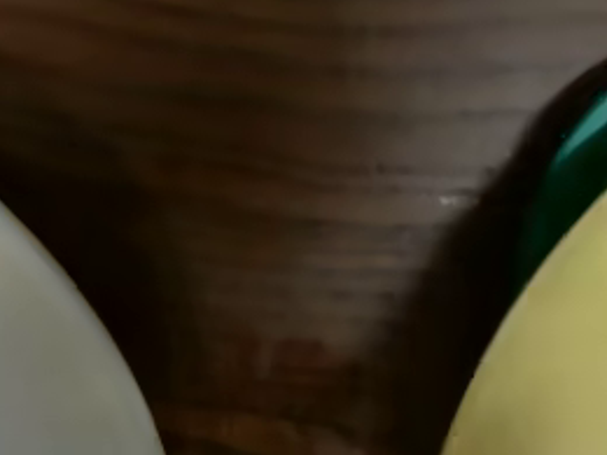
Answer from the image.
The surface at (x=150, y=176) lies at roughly 16 centimeters from the camera.
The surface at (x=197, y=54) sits 16 centimeters from the camera.
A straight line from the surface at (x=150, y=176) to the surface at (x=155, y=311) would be 3 centimeters long.
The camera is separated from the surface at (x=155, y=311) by 16 centimeters.
